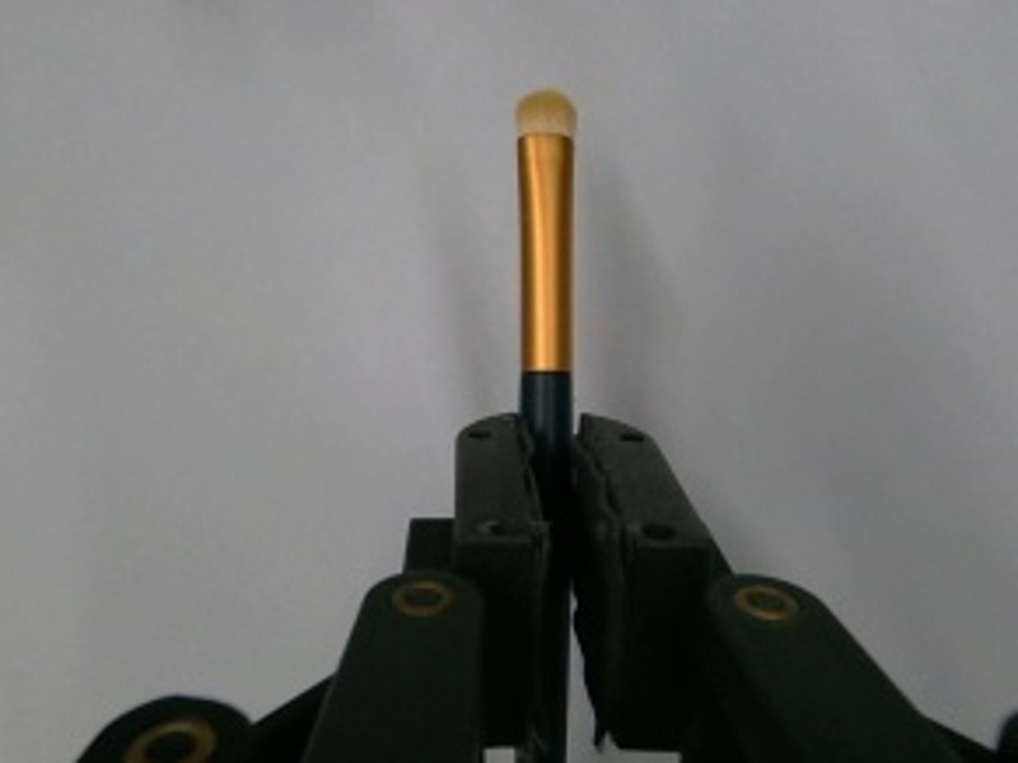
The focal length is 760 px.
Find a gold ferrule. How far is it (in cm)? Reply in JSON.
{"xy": [547, 148], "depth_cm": 9.1}
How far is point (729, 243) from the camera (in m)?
0.147
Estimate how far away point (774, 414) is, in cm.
13.7
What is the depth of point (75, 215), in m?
0.162
